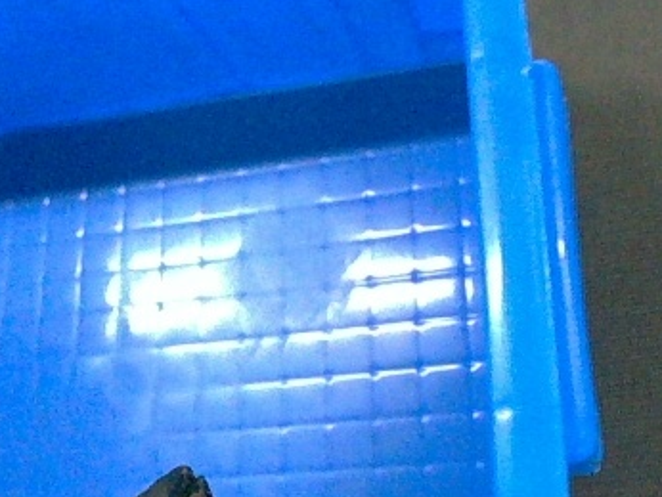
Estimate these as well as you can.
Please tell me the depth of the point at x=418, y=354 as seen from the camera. Around 32.4 centimetres.
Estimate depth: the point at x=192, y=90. 39.0 centimetres from the camera.
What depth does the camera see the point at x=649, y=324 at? It's 30.9 centimetres away.
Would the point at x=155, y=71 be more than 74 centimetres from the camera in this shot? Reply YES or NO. NO
